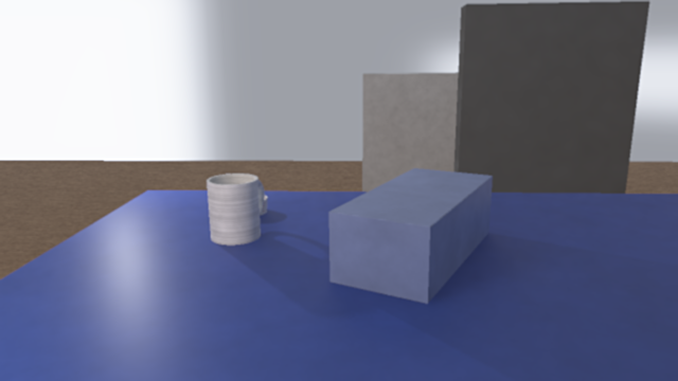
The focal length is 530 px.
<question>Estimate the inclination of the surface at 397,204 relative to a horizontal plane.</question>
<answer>0°</answer>
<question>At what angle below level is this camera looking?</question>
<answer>14°</answer>
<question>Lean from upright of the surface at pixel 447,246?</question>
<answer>0°</answer>
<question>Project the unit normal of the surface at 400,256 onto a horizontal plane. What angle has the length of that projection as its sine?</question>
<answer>90°</answer>
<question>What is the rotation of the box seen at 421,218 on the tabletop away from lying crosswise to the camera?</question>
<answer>61°</answer>
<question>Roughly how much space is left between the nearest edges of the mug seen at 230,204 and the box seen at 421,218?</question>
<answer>162 millimeters</answer>
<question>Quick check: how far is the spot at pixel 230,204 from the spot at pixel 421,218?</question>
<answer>279 millimeters</answer>
